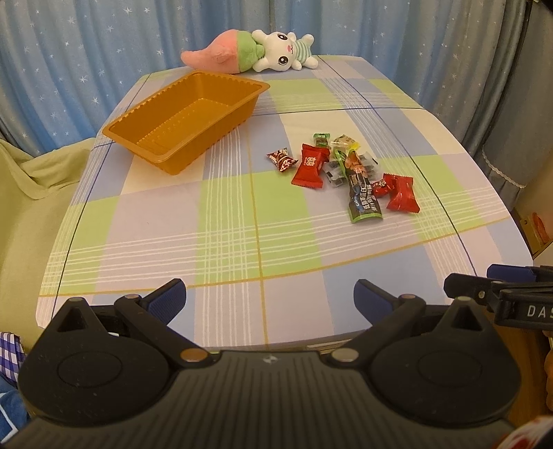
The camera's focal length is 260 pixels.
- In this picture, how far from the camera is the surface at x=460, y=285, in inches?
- Approximately 5.7 inches
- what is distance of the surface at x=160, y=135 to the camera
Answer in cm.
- Approximately 46.7 centimetres
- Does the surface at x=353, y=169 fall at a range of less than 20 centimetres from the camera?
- No
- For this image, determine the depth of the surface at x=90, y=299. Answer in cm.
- Approximately 26.6 centimetres
